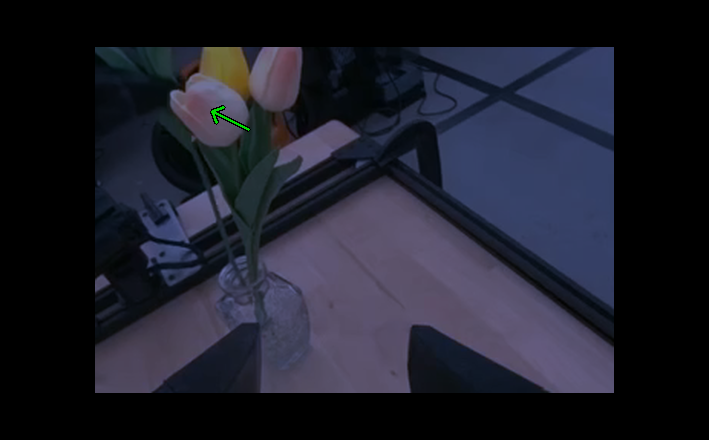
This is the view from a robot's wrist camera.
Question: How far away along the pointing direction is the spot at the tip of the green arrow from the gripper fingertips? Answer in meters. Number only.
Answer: 0.200

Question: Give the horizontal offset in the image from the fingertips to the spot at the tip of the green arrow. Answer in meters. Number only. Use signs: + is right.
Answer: -0.057

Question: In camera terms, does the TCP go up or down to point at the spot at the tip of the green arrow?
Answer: up

